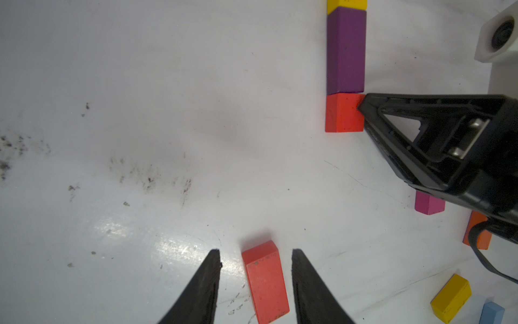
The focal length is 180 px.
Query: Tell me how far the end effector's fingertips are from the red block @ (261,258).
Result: 0.056 m
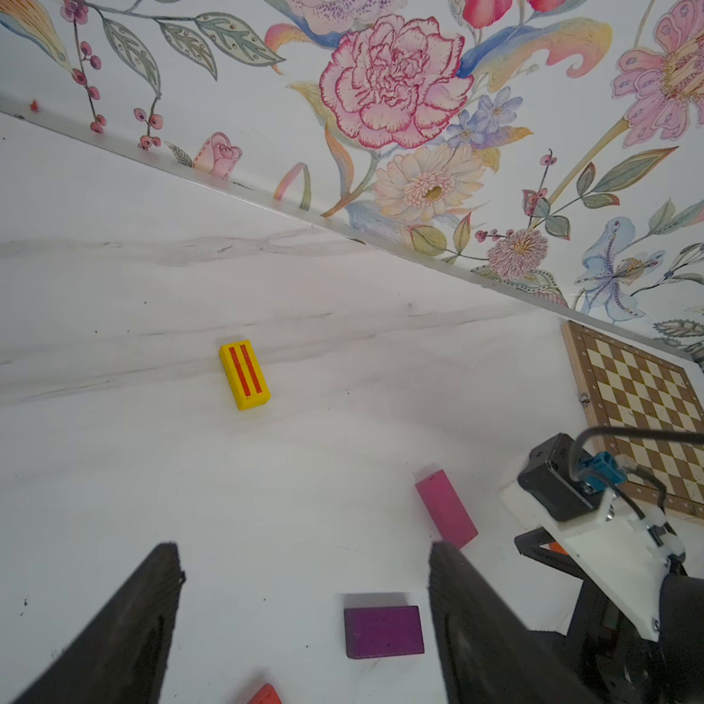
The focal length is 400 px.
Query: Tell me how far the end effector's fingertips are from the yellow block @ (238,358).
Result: 0.274 m
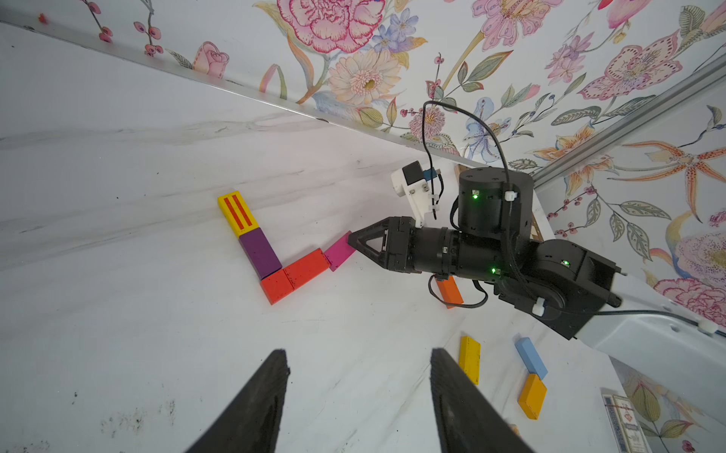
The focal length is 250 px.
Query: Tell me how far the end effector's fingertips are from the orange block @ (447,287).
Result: 0.377 m
